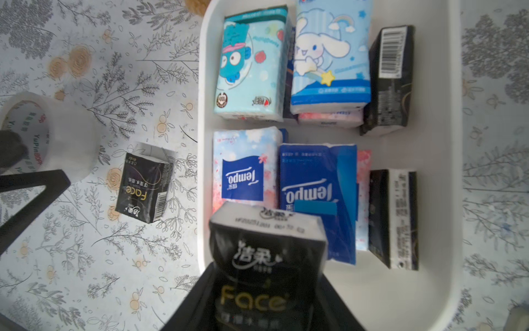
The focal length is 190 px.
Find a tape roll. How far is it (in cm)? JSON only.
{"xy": [54, 125], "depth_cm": 19.9}
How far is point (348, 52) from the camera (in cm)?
11.9
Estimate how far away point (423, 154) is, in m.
0.122
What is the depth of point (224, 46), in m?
0.142
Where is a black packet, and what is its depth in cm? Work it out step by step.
Position in the image: (146, 177)
Edges: (120, 184), (166, 193)
Span in pixels = √((166 − 120)² + (193 − 184)²) = 47 px
Real span ≈ 4.9 cm
Depth = focal length × real span ÷ span in pixels = 190 × 4.9 ÷ 47 = 19.8 cm
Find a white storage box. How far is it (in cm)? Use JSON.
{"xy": [419, 146], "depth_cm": 12.5}
